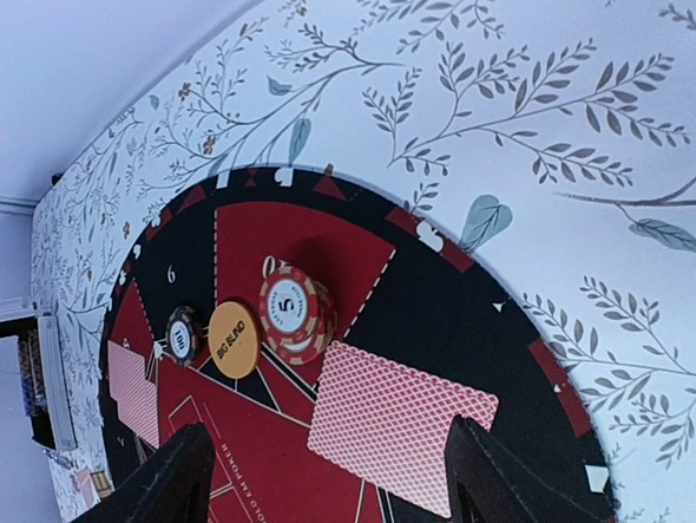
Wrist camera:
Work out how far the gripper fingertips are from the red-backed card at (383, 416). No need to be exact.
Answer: 4 inches
